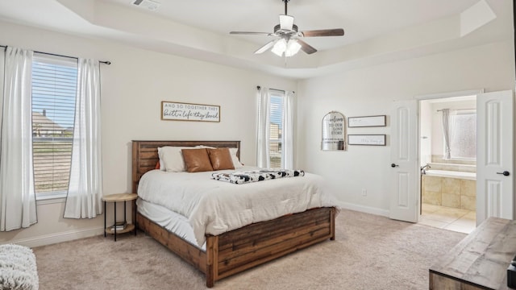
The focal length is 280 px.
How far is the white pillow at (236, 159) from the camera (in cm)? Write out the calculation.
Edges: (232, 147), (239, 168)
Actual size ~ 35.0 cm
Size in the image = sqrt((239 - 232)**2 + (168 - 147)**2) = 22 px
Depth = focal length * actual size / size in the image = 280 * 35.0 / 22 = 445.5 cm
